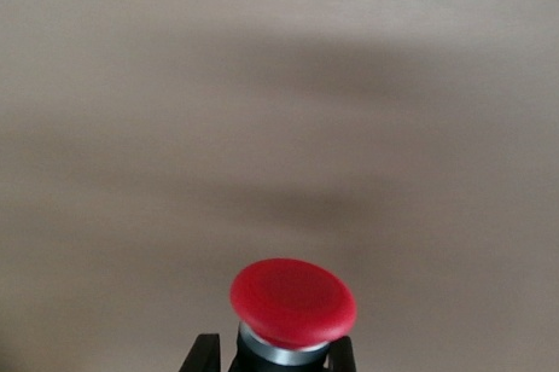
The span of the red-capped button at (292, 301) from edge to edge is 3.6 cm.
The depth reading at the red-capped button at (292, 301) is 13.5 cm.
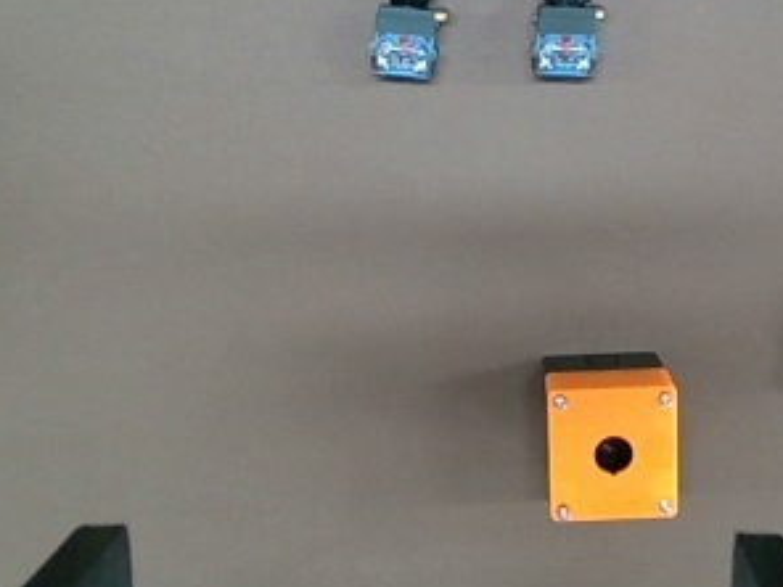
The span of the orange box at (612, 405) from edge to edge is 7.1 cm.
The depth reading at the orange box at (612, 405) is 56.9 cm.
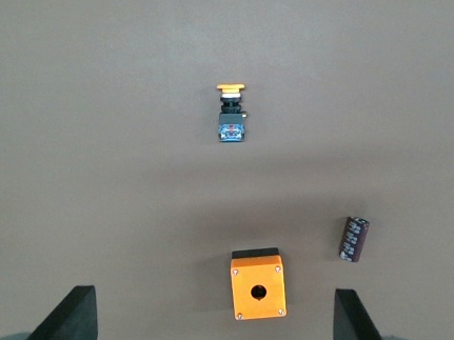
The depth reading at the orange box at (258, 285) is 57.4 cm.
